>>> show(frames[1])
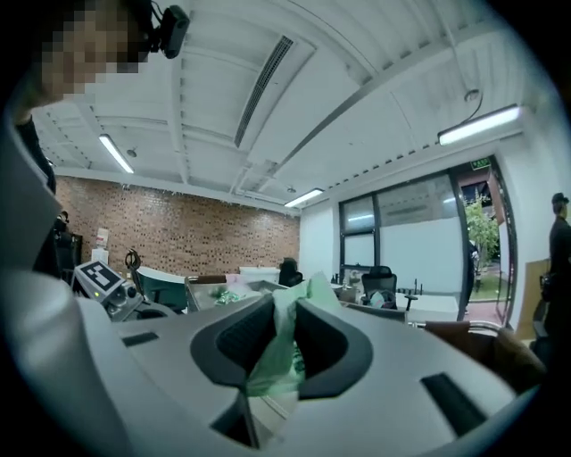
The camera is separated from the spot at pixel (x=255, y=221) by 3.7 m.
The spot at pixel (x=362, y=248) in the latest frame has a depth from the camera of 2.8 m.
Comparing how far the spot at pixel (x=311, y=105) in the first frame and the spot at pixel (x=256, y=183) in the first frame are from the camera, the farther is the spot at pixel (x=256, y=183) in the first frame.
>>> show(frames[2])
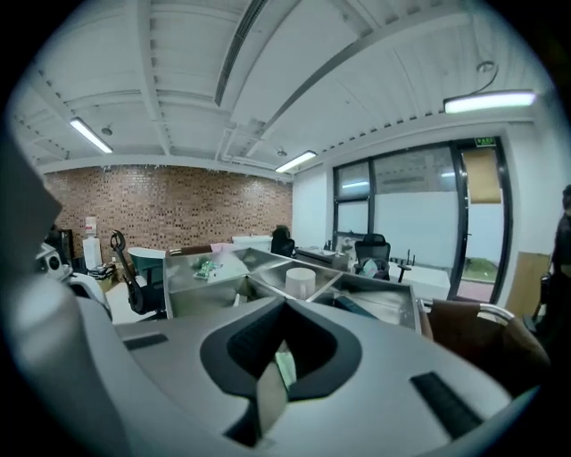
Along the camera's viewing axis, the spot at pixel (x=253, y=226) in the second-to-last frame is 3.7 m out.
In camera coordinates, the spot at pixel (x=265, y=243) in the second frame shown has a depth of 3.5 m.
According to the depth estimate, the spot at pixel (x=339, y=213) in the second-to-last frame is 3.3 m from the camera.
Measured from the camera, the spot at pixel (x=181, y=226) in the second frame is 2.7 m away.
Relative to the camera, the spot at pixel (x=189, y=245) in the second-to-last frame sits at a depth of 2.9 m.
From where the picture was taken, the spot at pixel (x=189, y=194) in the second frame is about 2.8 m away.
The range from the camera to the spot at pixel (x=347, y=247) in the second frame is 3.0 m.
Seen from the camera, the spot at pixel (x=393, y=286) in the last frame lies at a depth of 0.3 m.
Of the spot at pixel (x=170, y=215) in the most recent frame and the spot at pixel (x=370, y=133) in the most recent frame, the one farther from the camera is the spot at pixel (x=170, y=215) in the most recent frame.
